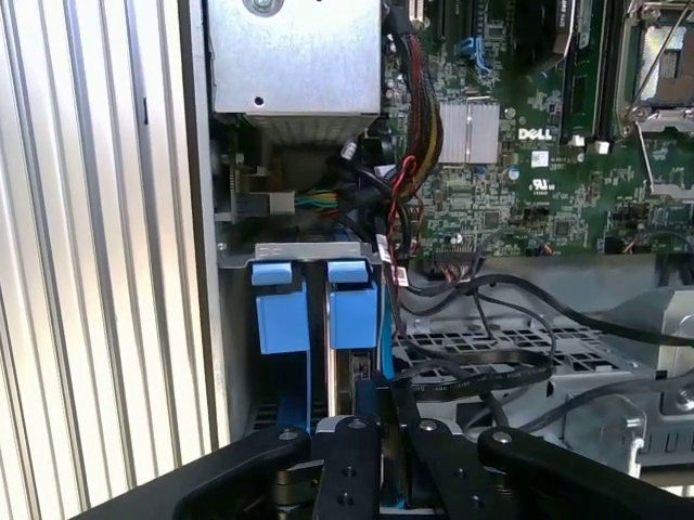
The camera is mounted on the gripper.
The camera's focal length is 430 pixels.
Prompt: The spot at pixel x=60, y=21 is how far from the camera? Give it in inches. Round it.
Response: 11 in

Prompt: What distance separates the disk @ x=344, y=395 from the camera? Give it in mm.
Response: 200 mm

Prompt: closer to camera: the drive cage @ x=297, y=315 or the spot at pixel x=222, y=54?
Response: the spot at pixel x=222, y=54

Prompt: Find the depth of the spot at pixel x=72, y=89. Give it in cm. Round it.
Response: 29 cm

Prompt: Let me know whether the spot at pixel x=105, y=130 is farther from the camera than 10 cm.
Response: yep

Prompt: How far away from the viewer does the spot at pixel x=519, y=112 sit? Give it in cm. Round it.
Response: 31 cm

